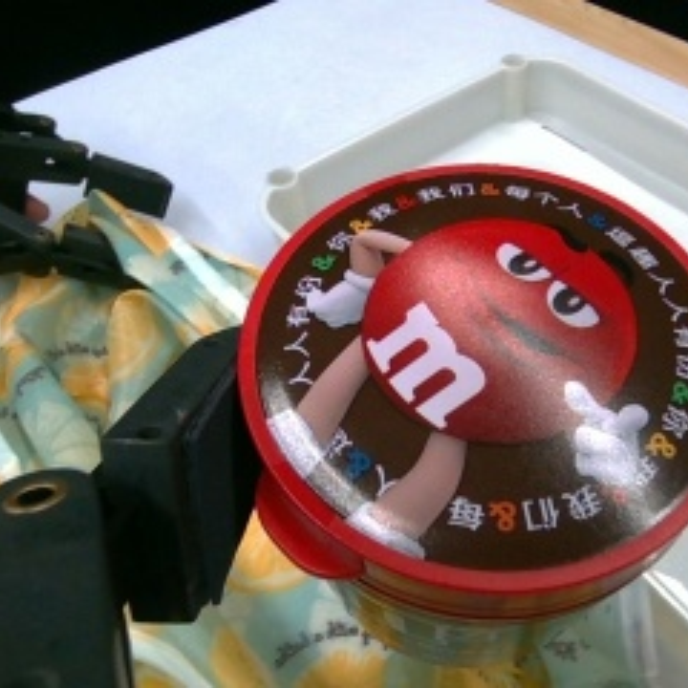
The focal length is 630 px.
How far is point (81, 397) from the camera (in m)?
0.24
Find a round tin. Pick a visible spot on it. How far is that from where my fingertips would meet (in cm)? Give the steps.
Where the fingertips would meet: at (469, 380), depth ≈ 11.2 cm
Round tin: at (488, 374), depth ≈ 8.1 cm
Forward = object depth - fingertip depth = 8.1 - 11.2 = -3.1 cm
Right of the fingertips ≈ 0.0 cm
Down from the fingertips ≈ -0.3 cm
Distance = √(forward² + right² + down²) = √((-3.1)² + 0.0² + (-0.3)²) = 3.1 cm
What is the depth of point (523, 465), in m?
0.07
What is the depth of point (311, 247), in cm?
9.3
